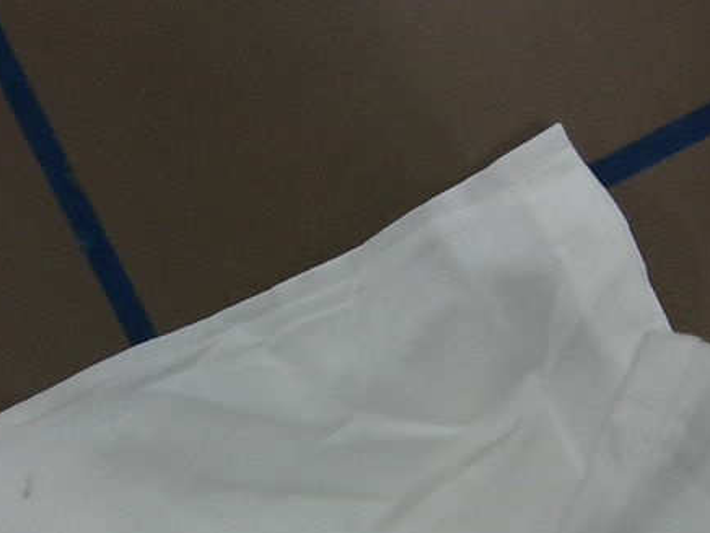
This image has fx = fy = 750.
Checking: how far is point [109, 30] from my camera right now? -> 26.6cm
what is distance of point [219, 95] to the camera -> 26.0cm
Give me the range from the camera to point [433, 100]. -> 24.8cm
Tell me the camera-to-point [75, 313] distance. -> 26.5cm
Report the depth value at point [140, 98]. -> 26.4cm
